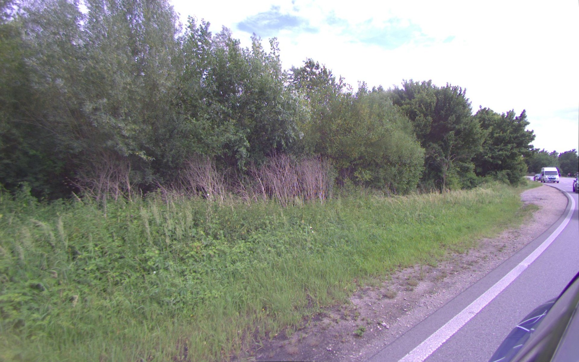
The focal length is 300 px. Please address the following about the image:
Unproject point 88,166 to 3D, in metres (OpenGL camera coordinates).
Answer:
(-5.04, 0.26, -7.66)

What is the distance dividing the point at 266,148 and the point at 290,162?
100 centimetres

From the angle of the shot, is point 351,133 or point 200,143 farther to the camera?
point 351,133

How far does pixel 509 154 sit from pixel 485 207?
28.5m

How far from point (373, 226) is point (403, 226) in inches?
33.7

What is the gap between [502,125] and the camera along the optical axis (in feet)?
122

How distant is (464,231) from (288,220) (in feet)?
16.2

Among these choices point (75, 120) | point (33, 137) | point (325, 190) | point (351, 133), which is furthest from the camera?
point (351, 133)

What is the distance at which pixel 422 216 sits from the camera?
9.09 metres

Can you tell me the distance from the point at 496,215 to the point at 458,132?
46.2 feet

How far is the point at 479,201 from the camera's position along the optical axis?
550 inches

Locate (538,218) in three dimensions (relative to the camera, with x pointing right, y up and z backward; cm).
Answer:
(868, -134, -1027)

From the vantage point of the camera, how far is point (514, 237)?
7.29 m

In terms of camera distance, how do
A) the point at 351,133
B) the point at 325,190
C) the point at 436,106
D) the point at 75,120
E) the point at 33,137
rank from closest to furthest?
1. the point at 75,120
2. the point at 33,137
3. the point at 325,190
4. the point at 351,133
5. the point at 436,106

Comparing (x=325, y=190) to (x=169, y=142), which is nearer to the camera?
(x=169, y=142)

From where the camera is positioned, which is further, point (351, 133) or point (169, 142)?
point (351, 133)

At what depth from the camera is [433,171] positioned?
23.1 meters

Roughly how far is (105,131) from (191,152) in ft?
9.44

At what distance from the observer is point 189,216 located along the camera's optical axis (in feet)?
16.7

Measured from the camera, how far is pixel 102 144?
22.8ft

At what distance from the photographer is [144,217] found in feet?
15.2

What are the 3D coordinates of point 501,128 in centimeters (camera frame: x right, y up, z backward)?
(2595, 569, -3608)

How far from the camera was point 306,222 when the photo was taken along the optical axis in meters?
6.80
